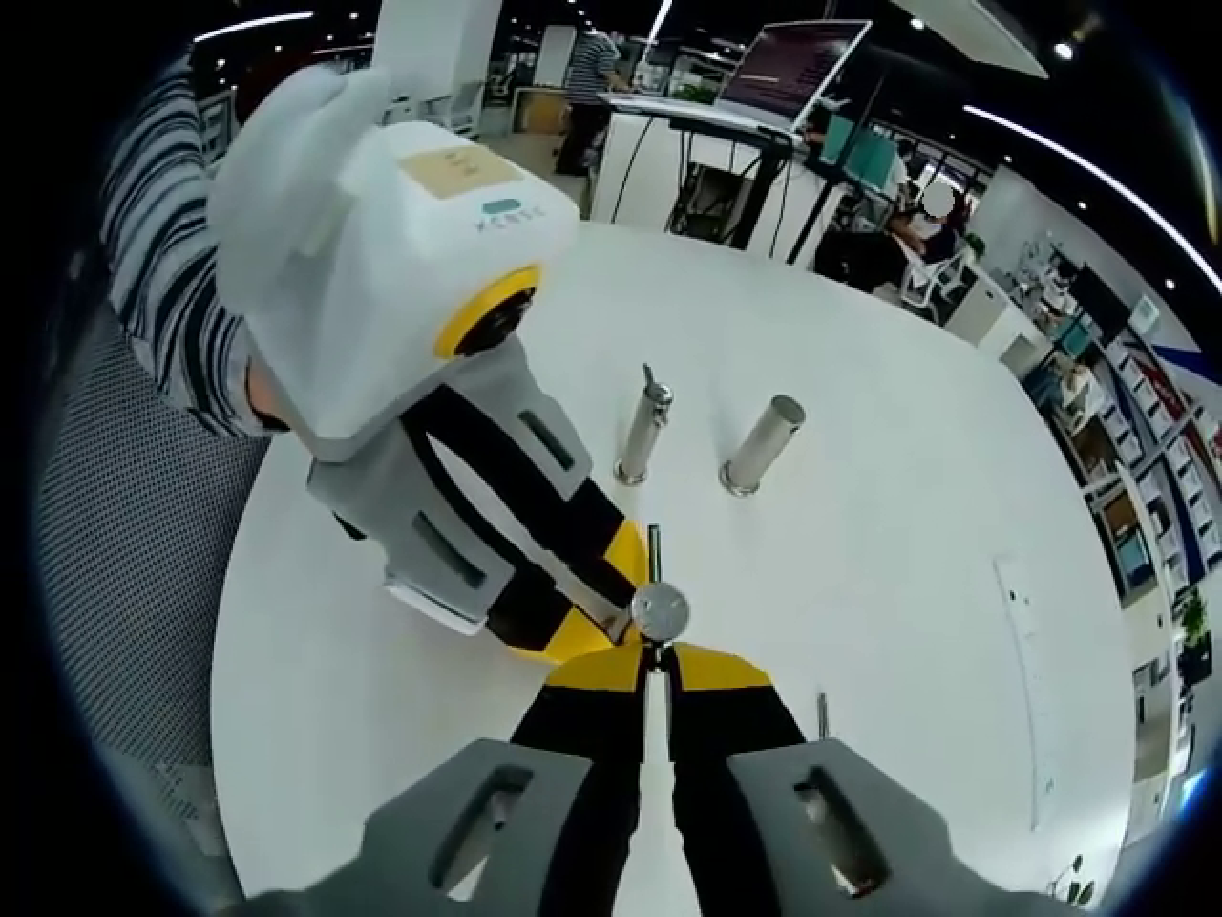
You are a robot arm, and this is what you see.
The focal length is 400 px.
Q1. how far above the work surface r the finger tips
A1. The drop is 4.9 centimetres.

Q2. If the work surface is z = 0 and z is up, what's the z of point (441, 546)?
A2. It's 7.8 centimetres up.

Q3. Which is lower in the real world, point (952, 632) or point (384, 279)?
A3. It's point (952, 632).

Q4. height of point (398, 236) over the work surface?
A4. It's 16.1 centimetres up.

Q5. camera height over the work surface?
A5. It's 18.3 centimetres up.

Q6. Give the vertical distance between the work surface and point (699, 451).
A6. It's 0.0 centimetres up.

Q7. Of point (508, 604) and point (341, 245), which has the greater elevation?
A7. Point (341, 245) is higher.

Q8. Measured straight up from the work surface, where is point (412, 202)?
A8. Its height is 16.4 centimetres.

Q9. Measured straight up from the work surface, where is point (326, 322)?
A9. Its height is 14.8 centimetres.

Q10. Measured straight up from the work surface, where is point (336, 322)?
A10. It's 14.9 centimetres up.

